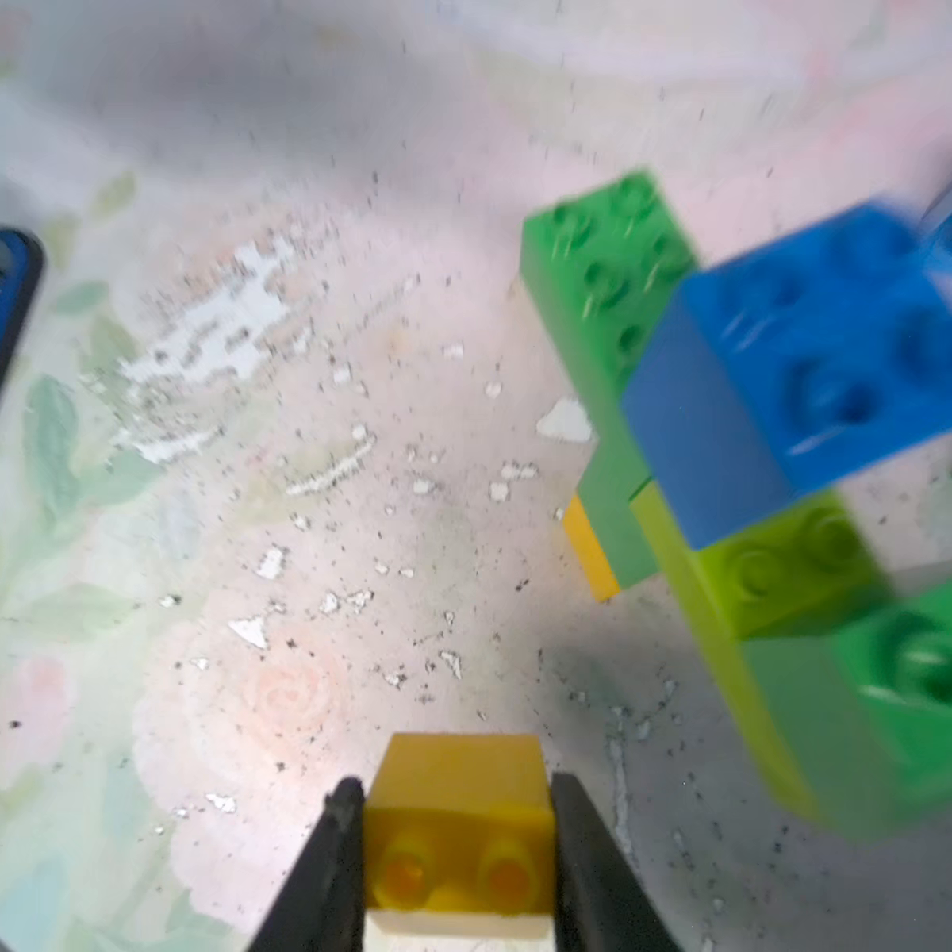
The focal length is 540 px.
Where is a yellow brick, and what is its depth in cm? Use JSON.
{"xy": [456, 808], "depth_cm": 8.3}
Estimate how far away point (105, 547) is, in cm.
21.3
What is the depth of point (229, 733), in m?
0.191
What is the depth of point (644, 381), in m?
0.093
